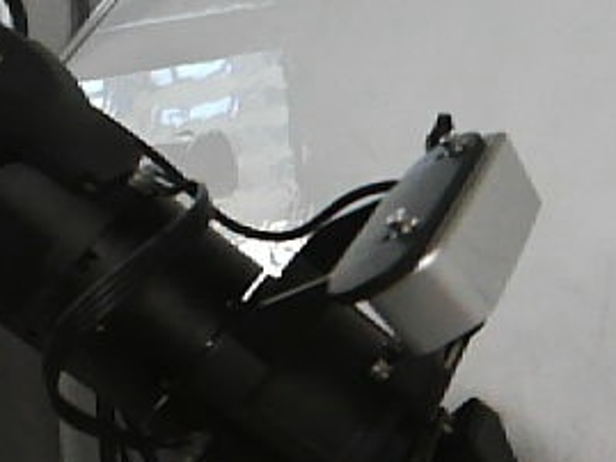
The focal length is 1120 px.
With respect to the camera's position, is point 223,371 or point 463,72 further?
point 463,72

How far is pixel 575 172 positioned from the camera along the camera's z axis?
17.07 inches

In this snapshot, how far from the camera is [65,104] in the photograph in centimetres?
30.2

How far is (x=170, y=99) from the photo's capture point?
749 mm

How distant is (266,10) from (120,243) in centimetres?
44.4

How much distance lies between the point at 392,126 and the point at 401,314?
0.300 meters

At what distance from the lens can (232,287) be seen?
0.293 metres

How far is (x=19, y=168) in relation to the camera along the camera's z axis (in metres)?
0.292

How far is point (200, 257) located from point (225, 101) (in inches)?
15.95

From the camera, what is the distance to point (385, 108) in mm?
557

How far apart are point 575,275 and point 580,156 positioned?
0.181 ft

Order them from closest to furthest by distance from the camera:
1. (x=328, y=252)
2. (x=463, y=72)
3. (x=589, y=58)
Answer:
(x=328, y=252)
(x=589, y=58)
(x=463, y=72)

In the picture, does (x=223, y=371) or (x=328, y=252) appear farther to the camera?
(x=328, y=252)

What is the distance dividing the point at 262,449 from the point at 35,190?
0.085 metres

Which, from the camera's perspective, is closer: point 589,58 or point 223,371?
point 223,371

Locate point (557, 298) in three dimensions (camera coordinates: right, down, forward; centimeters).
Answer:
(9.2, 2.5, 40.7)

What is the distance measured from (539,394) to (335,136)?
227 millimetres

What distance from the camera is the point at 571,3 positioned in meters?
0.490

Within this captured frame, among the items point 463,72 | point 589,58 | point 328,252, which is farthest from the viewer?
point 463,72

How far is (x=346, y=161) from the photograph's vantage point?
55.9 centimetres

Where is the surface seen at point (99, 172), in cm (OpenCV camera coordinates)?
(-5.2, -1.4, 29.4)

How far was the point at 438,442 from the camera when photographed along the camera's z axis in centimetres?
31.1

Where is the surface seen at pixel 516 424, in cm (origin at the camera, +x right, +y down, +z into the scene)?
(7.4, 6.9, 39.0)
